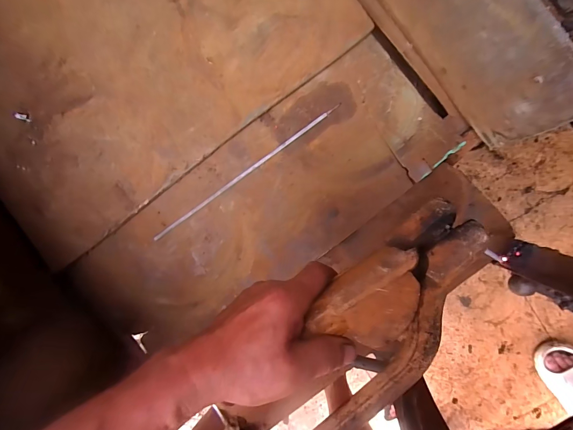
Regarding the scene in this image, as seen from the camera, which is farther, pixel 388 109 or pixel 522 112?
pixel 388 109

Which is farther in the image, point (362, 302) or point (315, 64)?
point (315, 64)

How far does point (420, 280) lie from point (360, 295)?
0.138 ft

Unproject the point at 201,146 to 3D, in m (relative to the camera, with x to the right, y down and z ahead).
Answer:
(-0.127, -0.102, 0.461)

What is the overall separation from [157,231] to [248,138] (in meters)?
0.198

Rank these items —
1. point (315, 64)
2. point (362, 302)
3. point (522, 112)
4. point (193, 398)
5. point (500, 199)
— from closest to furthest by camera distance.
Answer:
point (193, 398) → point (362, 302) → point (522, 112) → point (315, 64) → point (500, 199)

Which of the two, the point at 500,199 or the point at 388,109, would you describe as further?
the point at 500,199

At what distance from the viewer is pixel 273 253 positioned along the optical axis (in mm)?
475

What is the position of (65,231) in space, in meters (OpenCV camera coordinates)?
(-0.335, 0.025, 0.470)

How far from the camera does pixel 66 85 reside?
47.3cm

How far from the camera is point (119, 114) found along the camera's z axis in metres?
0.467

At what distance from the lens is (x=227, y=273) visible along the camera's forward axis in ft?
1.559

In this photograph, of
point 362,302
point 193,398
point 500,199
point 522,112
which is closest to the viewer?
point 193,398

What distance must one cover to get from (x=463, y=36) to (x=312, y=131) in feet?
0.709

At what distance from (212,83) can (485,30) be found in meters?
0.349

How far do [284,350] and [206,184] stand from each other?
0.328 meters

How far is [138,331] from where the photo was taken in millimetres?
497

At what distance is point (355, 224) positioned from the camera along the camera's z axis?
1.527ft

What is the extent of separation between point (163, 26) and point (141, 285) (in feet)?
1.302

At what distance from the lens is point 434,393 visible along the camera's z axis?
0.947 m

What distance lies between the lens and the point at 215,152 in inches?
18.34

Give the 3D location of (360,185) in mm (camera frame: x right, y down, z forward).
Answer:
(111, -44, 465)

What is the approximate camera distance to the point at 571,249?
93.2 centimetres
